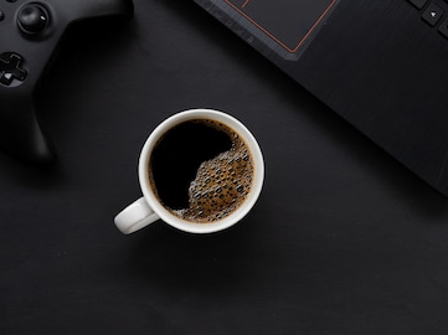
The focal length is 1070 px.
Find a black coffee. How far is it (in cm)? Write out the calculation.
Position in the image: (201, 170)
Edges: (150, 160), (251, 180)
Apparent size = sqrt((251 - 150)**2 + (180 - 160)**2) = 103 px
Physical size ~ 7.3 cm
Depth = focal length * physical size / apparent size = 1070 * 7.3 / 103 = 75.8 cm
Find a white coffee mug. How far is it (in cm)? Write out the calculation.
Position in the image: (169, 216)
Edges: (118, 228), (253, 137)
Apparent size = sqrt((253 - 118)**2 + (228 - 137)**2) = 163 px
Physical size ~ 11.2 cm
Depth = focal length * physical size / apparent size = 1070 * 11.2 / 163 = 73.5 cm
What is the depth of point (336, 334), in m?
0.79
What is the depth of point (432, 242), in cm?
79.9
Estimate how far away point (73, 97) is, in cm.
78.4
